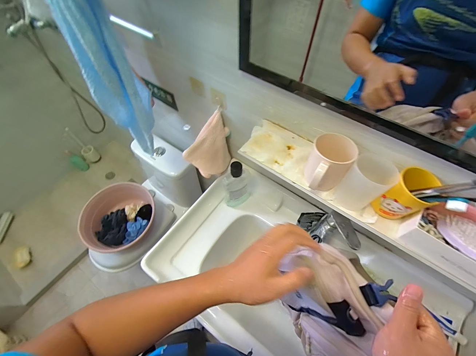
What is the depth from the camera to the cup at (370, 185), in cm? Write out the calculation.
Opposite edges: (385, 159), (347, 209)
Physical size across the line of sight ≈ 13.1 cm
Size in the image = √((385 - 347)² + (209 - 159)²) = 63 px
Focal length ≈ 210 px
Distance from the camera = focal length × physical size / size in the image = 210 × 13.1 / 63 = 43.7 cm
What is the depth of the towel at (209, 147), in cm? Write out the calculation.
Opposite edges: (220, 109), (183, 157)
Physical size across the line of sight ≈ 20.7 cm
Size in the image = √((220 - 183)² + (157 - 109)²) = 61 px
Distance from the camera = focal length × physical size / size in the image = 210 × 20.7 / 61 = 71.3 cm
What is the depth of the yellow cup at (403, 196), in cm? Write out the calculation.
Opposite edges: (431, 172), (386, 218)
Physical size across the line of sight ≈ 12.6 cm
Size in the image = √((431 - 386)² + (218 - 172)²) = 64 px
Distance from the camera = focal length × physical size / size in the image = 210 × 12.6 / 64 = 41.3 cm
